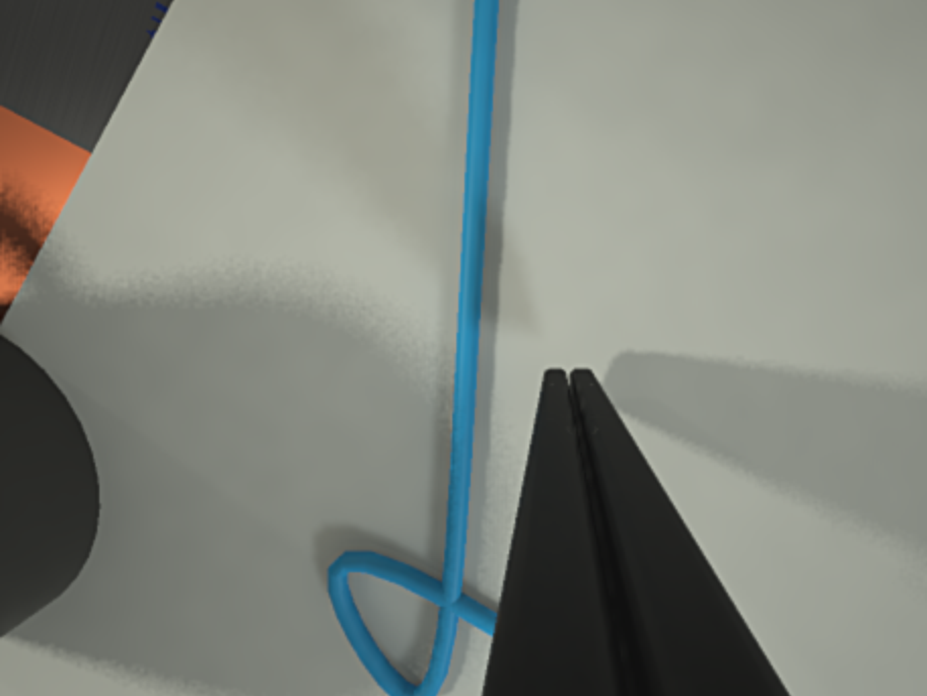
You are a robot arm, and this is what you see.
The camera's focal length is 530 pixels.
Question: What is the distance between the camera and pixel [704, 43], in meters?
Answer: approximately 0.107 metres

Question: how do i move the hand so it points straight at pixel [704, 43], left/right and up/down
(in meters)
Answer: right: 0.027 metres / up: 0.063 metres

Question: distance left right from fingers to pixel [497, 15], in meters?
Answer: left: 0.014 metres

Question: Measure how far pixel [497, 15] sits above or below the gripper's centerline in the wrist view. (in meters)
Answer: up: 0.068 metres

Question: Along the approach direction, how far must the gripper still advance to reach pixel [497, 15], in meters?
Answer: approximately 0.033 metres

